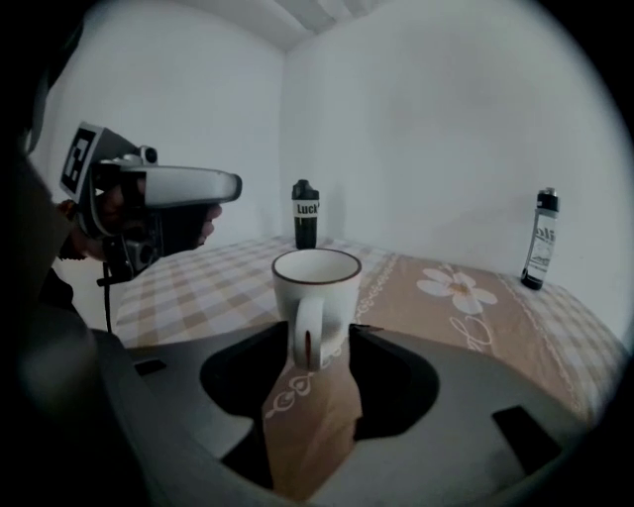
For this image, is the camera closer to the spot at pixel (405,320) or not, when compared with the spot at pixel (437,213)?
yes

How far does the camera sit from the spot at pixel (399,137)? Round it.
approximately 37 cm

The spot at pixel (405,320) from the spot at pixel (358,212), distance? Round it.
approximately 41 cm

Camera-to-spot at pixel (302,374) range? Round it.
approximately 11 cm

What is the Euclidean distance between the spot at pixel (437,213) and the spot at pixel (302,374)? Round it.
approximately 50 cm

